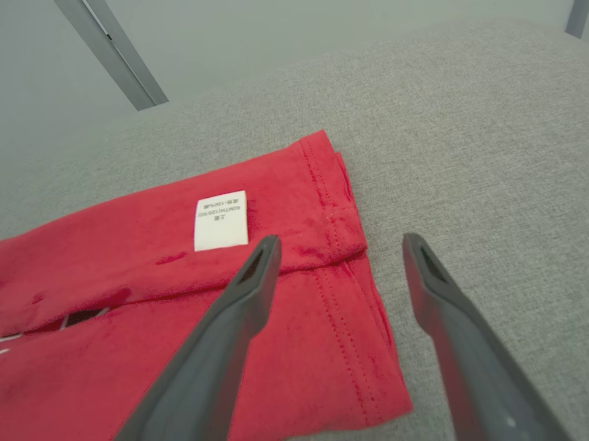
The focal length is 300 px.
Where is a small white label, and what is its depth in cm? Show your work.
Location: (220, 220)
Endpoints: (194, 224), (247, 217)
Span in pixels = √((247 − 194)² + (224 − 217)²) = 53 px
Actual span ≈ 2.7 cm
Distance = focal length × actual span ÷ span in pixels = 300 × 2.7 ÷ 53 = 15.3 cm
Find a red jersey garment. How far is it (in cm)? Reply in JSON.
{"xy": [60, 276], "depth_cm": 16.0}
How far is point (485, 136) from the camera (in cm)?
19.4
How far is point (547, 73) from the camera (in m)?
0.231
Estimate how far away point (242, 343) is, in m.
0.074
